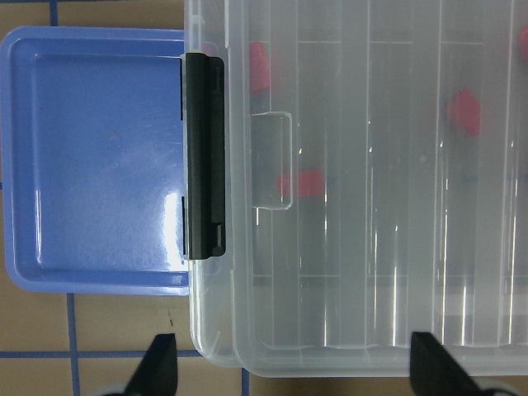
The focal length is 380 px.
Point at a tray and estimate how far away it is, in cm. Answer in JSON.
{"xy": [91, 157], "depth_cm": 50.3}
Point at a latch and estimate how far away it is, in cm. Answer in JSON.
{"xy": [204, 157], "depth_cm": 33.3}
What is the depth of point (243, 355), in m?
0.353
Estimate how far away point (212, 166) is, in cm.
33.6
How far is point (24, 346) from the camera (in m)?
0.529
